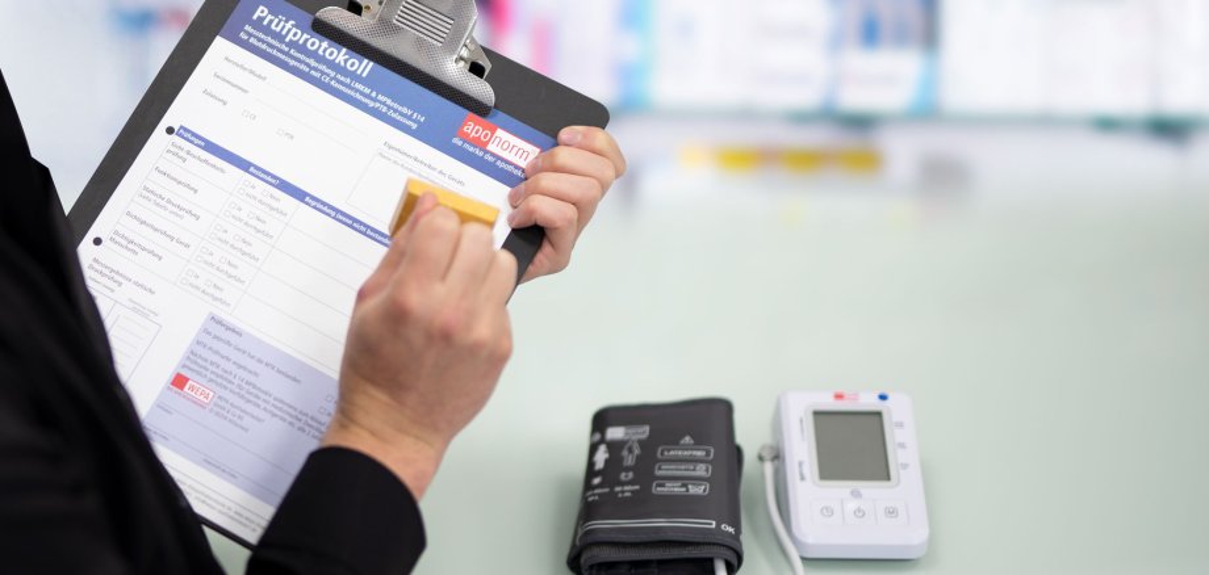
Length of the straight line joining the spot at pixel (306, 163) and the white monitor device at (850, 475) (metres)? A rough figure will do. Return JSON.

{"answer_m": 0.4}

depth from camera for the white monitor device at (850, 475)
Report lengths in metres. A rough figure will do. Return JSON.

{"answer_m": 1.3}

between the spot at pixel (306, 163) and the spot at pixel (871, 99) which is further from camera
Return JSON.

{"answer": "spot at pixel (871, 99)"}

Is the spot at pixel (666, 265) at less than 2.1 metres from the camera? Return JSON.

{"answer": true}

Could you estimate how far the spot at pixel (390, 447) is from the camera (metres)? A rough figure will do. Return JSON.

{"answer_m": 1.0}

